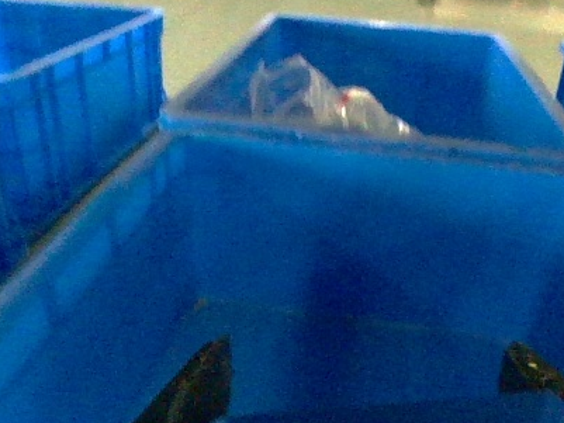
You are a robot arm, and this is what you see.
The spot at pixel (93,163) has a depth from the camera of 0.71 meters.
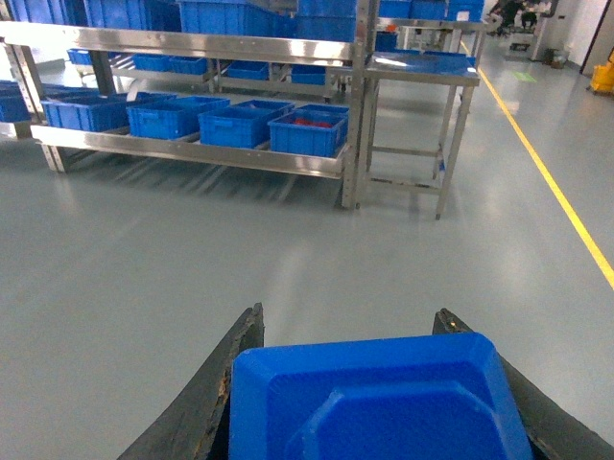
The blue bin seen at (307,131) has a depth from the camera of 1.96 meters.
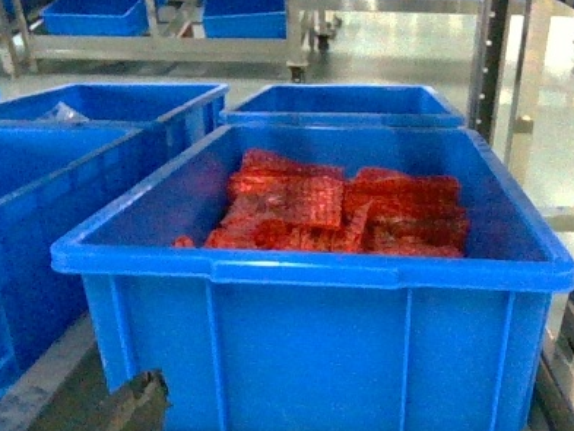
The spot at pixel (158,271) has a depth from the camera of 0.39 meters.
